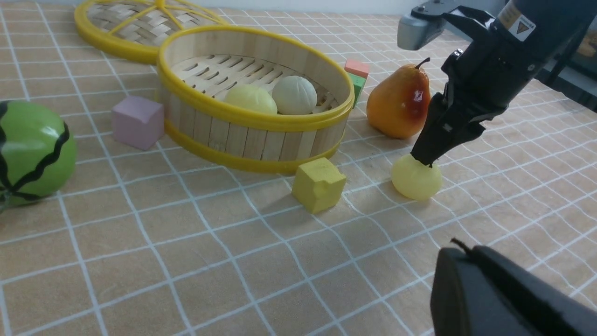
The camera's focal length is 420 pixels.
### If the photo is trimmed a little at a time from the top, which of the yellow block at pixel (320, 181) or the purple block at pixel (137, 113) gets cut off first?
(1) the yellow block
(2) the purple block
2

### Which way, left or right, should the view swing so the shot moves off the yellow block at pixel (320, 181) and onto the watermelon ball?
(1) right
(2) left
2

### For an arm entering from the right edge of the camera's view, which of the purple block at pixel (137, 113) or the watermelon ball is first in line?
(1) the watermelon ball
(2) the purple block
2

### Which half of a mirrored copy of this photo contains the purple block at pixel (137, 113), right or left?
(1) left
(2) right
2

